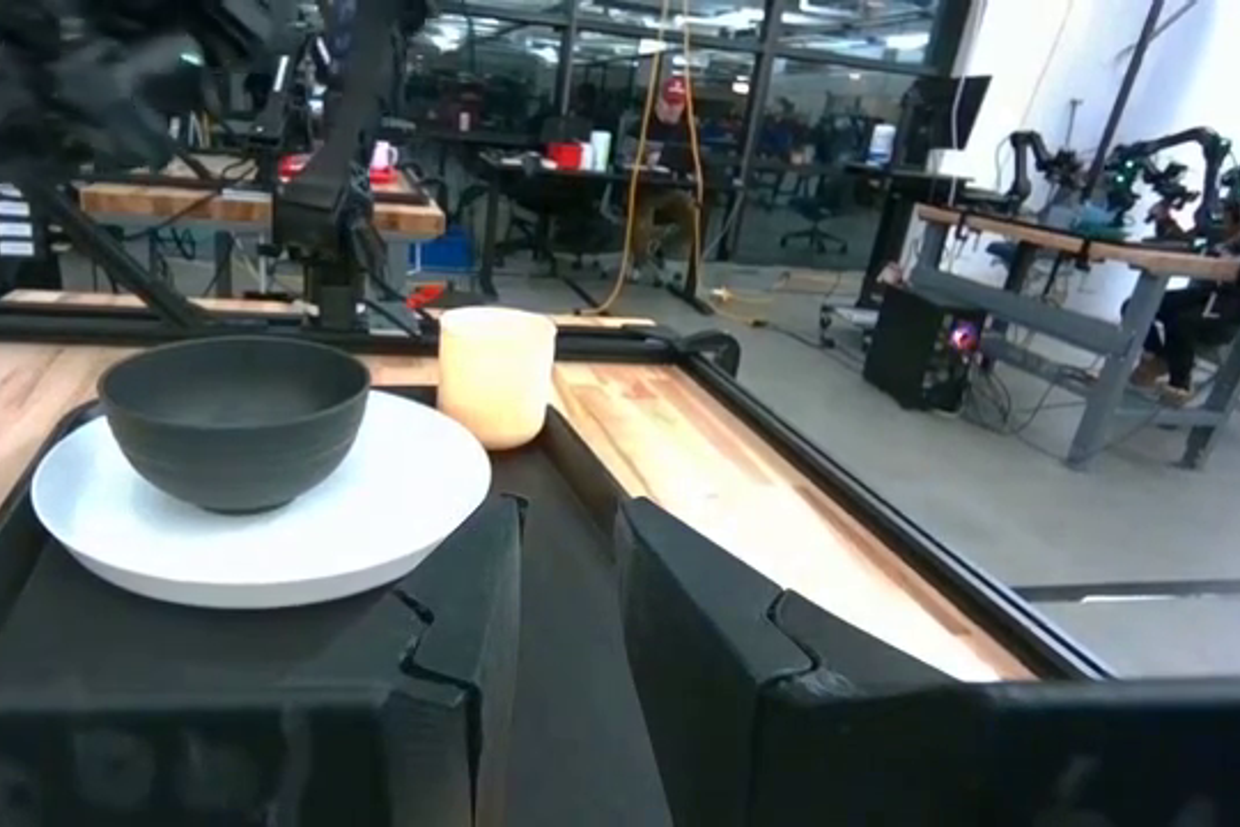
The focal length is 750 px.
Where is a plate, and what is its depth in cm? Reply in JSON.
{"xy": [311, 552], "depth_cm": 39.8}
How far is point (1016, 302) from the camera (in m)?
2.723
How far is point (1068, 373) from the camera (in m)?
2.733
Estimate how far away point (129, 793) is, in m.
0.035
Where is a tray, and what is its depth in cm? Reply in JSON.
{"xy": [28, 623], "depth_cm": 33.7}
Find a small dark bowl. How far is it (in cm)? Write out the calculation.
Pixel: (253, 458)
Edge pixels: (113, 432), (361, 418)
Size in the image = √((361 − 113)² + (432 − 418)²) = 248 px
Real size ≈ 12.6 cm
Distance = focal length × real size / size in the image = 750 × 12.6 / 248 = 38.1 cm
